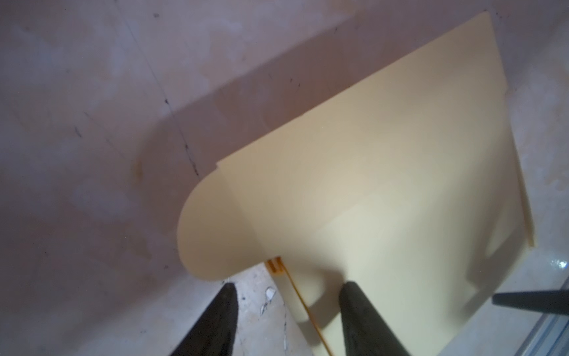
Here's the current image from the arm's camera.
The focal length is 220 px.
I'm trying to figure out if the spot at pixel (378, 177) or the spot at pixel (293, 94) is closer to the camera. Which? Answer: the spot at pixel (378, 177)
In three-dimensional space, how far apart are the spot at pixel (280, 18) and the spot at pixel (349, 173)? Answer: ~3.3 inches
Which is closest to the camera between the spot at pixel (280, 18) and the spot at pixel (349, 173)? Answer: the spot at pixel (349, 173)
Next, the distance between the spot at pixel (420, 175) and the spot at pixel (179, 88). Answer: ~4.7 inches
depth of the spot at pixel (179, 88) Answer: ~4.1 inches
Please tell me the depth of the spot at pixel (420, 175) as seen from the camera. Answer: ~4.1 inches
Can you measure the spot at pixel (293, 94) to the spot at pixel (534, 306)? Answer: ~5.9 inches
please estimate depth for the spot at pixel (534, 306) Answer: ~4.1 inches
